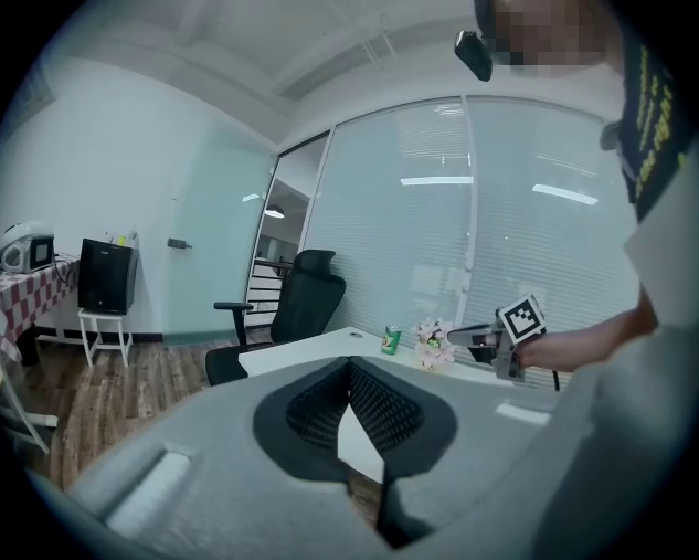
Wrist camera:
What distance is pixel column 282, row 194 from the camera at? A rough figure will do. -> The depth is 203 cm.
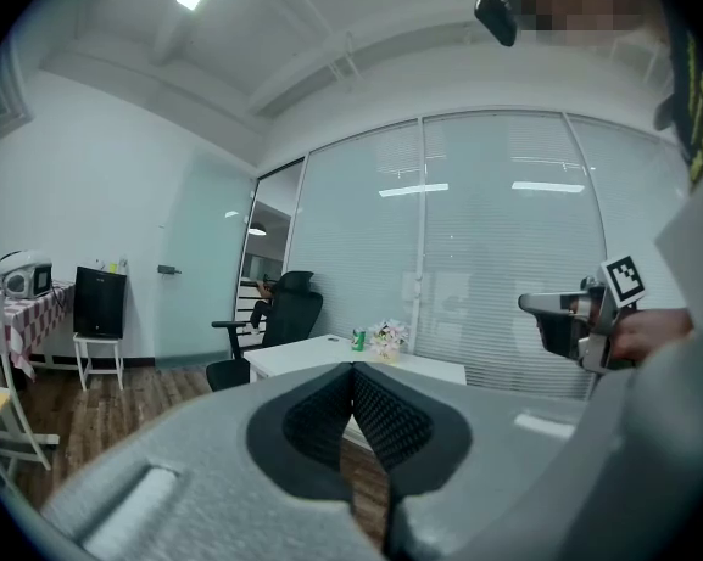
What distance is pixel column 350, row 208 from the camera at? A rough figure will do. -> The depth is 131 cm.
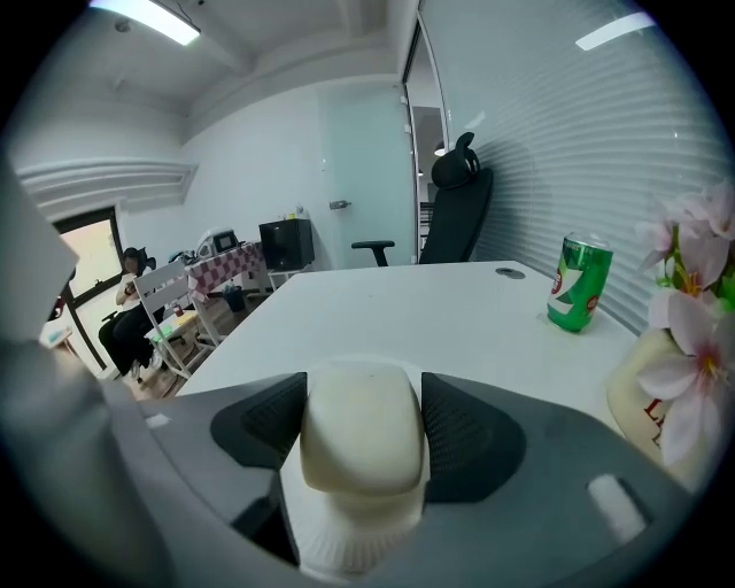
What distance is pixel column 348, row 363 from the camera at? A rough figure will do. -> The depth is 16 cm.
